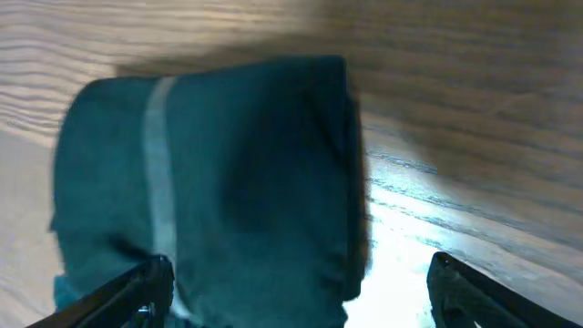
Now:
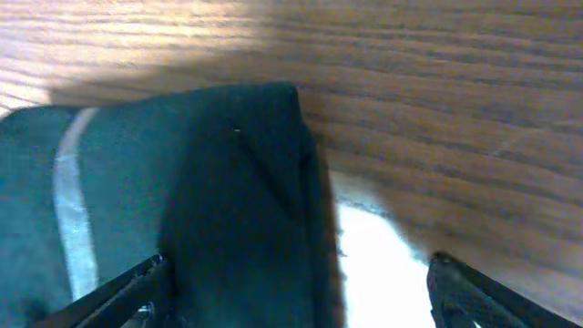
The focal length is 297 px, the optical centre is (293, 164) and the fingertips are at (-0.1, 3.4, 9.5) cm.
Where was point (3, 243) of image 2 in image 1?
[91, 185]
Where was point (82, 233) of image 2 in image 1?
[164, 172]
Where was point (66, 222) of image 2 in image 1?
[151, 164]
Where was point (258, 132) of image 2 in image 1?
[312, 92]
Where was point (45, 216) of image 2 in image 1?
[132, 160]
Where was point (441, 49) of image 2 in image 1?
[455, 35]
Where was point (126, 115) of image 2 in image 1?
[205, 80]
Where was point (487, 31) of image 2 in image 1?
[490, 23]
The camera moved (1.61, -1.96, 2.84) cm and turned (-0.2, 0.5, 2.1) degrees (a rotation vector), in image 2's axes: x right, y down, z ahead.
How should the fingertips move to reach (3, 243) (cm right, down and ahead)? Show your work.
Match in image 1: (91, 185)
Lens distortion: small
Without the rotation = (91, 185) rotated by (0.2, -0.5, -2.1) degrees = (88, 192)
Shift in x = 88 − 3 = 85 px
Pixels from centre = 88 − 293 = -205 px
Depth = (focal length × move right − pixels from centre × move ahead) / shift = (297 × 1.61 − (-205) × 2.84) / 85 = (478.17 − (-582.2)) / 85 = 1060.37 / 85 = 12.5 cm
Right of the camera ≈ -12.4 cm
Down from the camera ≈ 3.4 cm
Offset = (right, down, depth) − fingertips = (-12.4, 3.4, 12.5) − (-0.1, 3.4, 9.5) = (-12.3, 0.0, 3.0) cm
Between the fingers? no
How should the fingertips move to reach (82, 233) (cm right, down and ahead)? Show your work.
Match in image 1: (164, 172)
Lens distortion: small
Without the rotation = (164, 172) rotated by (0.2, -0.5, -2.1) degrees = (161, 176)
Shift in x = 161 − 82 = 79 px
Pixels from centre = 161 − 293 = -132 px
Depth = (focal length × move right − pixels from centre × move ahead) / shift = (297 × 1.61 − (-132) × 2.84) / 79 = (478.17 − (-374.88)) / 79 = 853.05 / 79 = 10.8 cm
Right of the camera = (x − centre x) × depth / focal length = (82 − 293) × 10.8 / 297 = -7.7 cm
Down from the camera = (y − centre y) × depth / focal length = (233 − 164) × 10.8 / 297 = 2.5 cm
Offset = (right, down, depth) − fingertips = (-7.7, 2.5, 10.8) − (-0.1, 3.4, 9.5) = (-7.6, -0.9, 1.3) cm
Between the fingers? no
